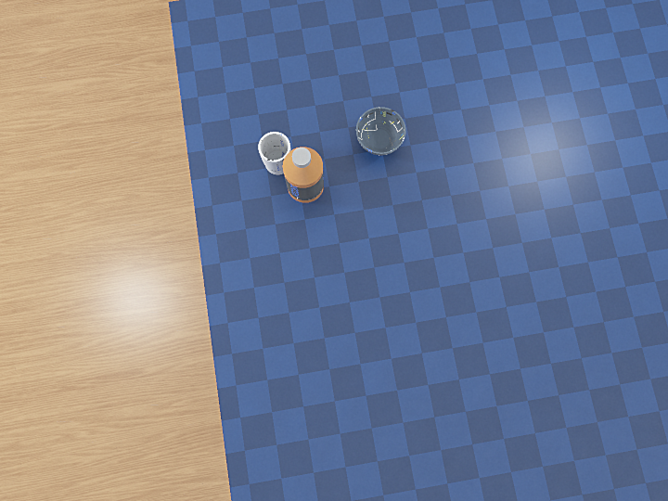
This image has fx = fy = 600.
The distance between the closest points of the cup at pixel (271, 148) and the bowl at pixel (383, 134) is 12.1 cm.
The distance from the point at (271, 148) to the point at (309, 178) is 14.8 cm.
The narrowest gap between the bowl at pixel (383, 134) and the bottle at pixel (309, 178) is 8.4 cm.
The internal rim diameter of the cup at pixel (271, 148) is 4.8 cm.
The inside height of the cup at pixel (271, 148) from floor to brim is 7.3 cm.
